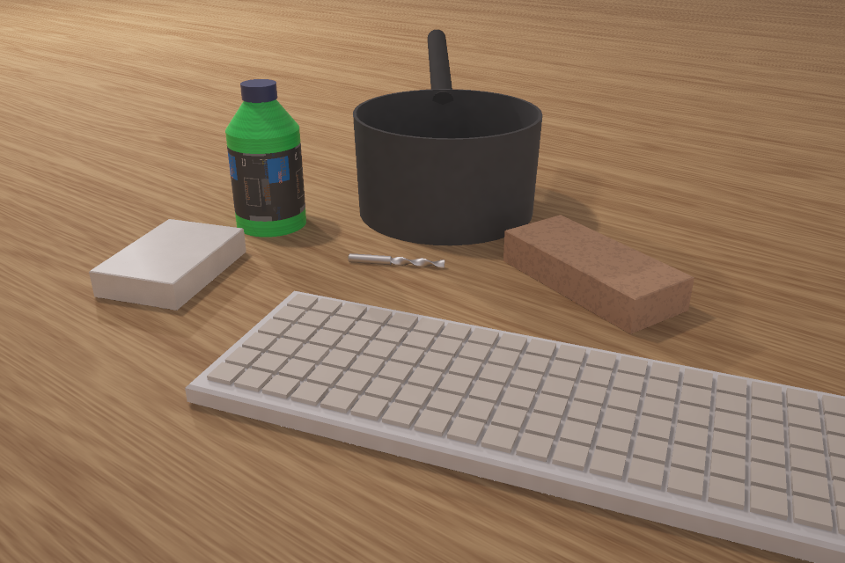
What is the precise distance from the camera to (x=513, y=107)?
744mm

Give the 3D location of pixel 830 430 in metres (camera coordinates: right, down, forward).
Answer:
(0.219, 0.080, 0.416)

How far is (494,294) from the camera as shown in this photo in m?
0.59

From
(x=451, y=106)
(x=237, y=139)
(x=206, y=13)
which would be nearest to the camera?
(x=237, y=139)

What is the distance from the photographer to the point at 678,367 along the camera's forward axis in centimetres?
47.0

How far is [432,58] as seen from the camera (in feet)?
2.76

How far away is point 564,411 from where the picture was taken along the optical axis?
0.43 meters

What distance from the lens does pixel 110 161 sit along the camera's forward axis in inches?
34.11

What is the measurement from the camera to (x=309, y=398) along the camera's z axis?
44.2 cm

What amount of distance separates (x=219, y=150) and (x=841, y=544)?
0.75m

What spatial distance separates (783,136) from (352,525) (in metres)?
0.80

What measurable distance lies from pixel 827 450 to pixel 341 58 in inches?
44.72

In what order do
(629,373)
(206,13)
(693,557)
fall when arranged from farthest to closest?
(206,13)
(629,373)
(693,557)

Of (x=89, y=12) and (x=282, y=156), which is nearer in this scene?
(x=282, y=156)

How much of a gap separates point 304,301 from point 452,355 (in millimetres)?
122

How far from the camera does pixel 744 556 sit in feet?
1.18

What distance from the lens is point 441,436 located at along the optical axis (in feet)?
1.36

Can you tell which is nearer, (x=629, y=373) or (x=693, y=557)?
(x=693, y=557)

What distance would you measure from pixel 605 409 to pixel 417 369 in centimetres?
11.2

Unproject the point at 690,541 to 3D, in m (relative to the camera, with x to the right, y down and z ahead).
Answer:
(0.128, 0.124, 0.368)

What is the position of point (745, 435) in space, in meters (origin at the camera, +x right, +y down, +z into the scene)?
(0.174, 0.083, 0.416)

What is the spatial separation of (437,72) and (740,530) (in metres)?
0.57
